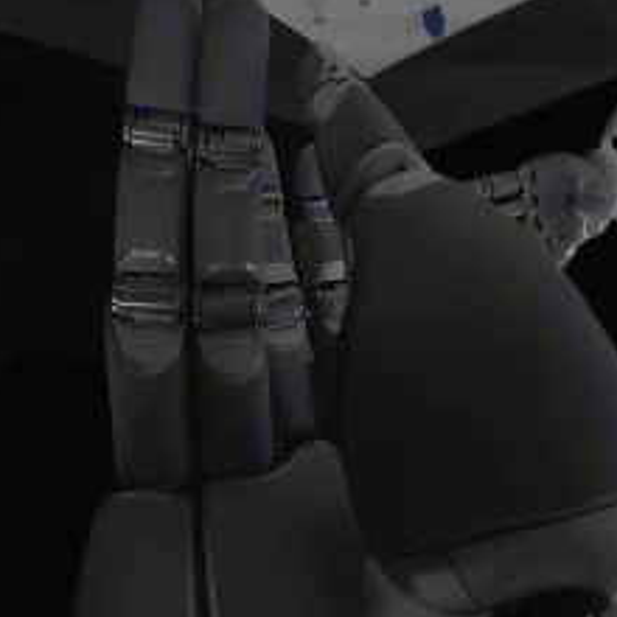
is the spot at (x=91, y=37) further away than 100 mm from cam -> yes
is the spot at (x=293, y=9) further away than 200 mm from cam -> yes
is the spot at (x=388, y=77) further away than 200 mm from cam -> yes
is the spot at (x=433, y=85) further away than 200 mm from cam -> yes
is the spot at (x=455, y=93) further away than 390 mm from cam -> yes
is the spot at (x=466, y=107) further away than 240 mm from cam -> yes
